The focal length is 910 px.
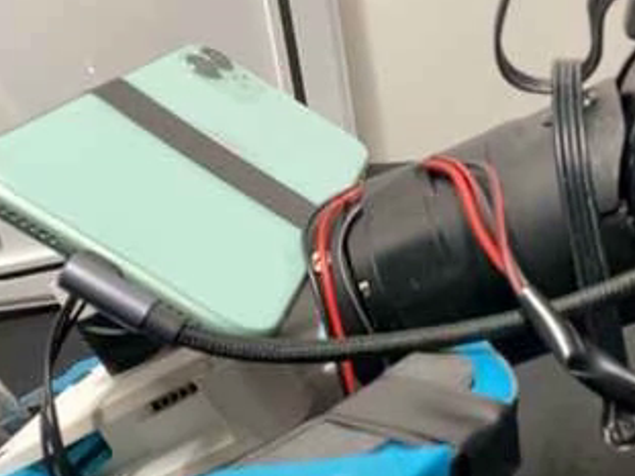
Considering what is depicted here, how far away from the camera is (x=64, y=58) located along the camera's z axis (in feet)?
1.616

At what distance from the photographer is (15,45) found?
1.591 feet

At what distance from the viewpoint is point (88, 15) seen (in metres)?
0.488

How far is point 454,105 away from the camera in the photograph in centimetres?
63.8

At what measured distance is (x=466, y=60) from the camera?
623mm

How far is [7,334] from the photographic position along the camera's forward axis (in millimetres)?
520

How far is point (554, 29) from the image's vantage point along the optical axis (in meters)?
0.602

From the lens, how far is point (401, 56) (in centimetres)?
63.1
